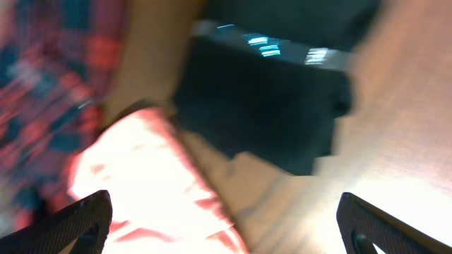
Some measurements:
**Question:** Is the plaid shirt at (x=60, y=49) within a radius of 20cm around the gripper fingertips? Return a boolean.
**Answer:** false

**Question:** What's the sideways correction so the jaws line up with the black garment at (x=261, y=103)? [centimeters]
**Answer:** right by 2.9cm

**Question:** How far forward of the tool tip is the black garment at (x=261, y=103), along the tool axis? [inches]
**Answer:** 3.9in

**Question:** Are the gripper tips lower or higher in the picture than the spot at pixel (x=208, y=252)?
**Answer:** higher

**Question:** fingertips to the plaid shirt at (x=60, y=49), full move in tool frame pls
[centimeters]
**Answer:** left by 17.2cm, up by 4.6cm, forward by 17.6cm

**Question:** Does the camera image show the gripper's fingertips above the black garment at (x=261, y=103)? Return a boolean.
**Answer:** false

